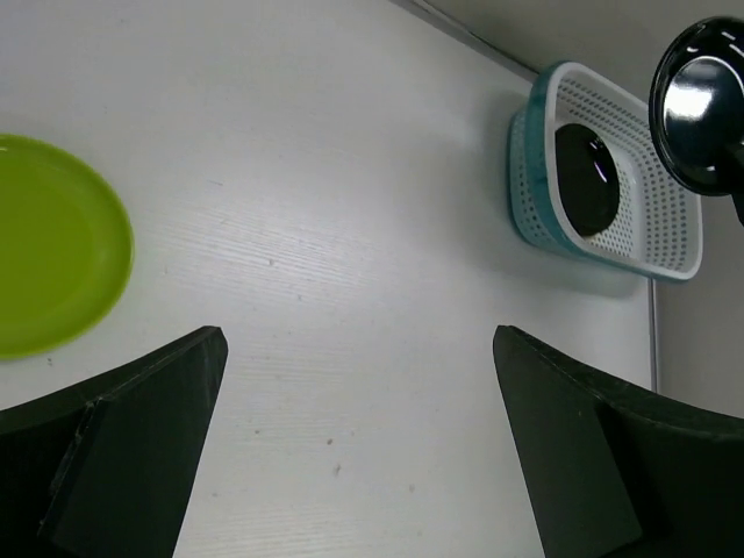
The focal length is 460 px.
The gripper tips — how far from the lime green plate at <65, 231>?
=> Something like 0.281 m.
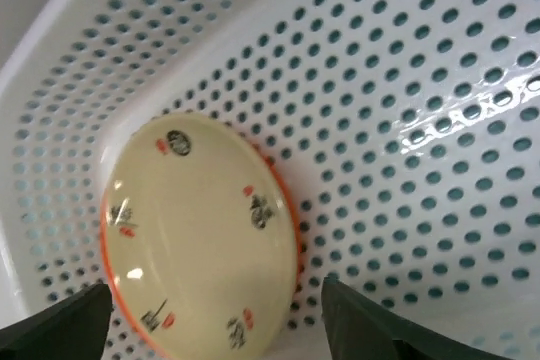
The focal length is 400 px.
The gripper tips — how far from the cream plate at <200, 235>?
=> Something like 0.105 m.
